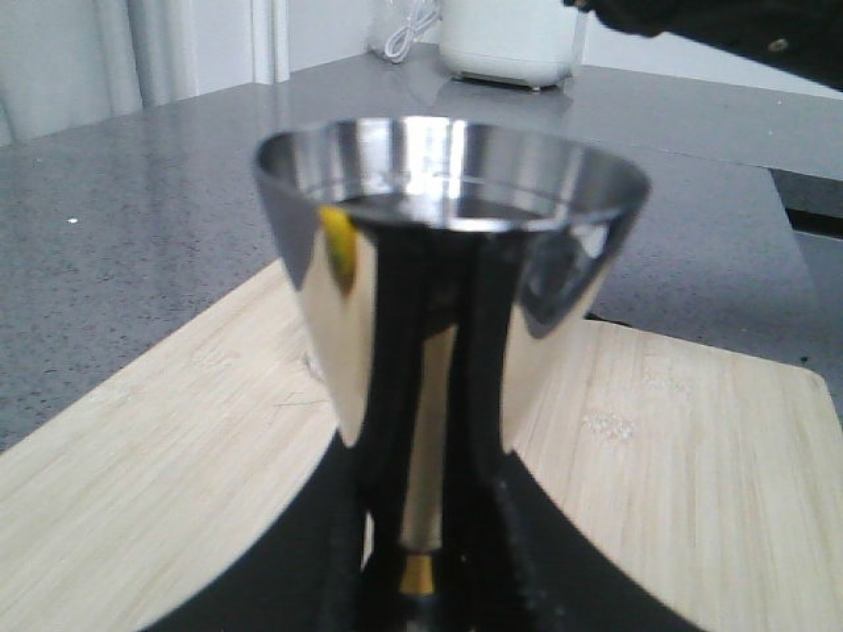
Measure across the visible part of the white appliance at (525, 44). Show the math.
Real span ≈ 21.1 cm
Edges: (439, 44), (582, 44)
Span in the image = 582 - 439 = 143 px
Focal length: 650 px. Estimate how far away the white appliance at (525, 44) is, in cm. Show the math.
Distance = focal length * real span / span in the image = 650 * 21.1 / 143 = 95.9 cm
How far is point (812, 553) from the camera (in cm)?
20.9
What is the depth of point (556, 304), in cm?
6.7
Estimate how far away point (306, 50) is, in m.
0.956
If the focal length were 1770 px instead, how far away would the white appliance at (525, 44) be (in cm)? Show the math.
Distance = focal length * real span / span in the image = 1770 * 21.1 / 143 = 261.2 cm
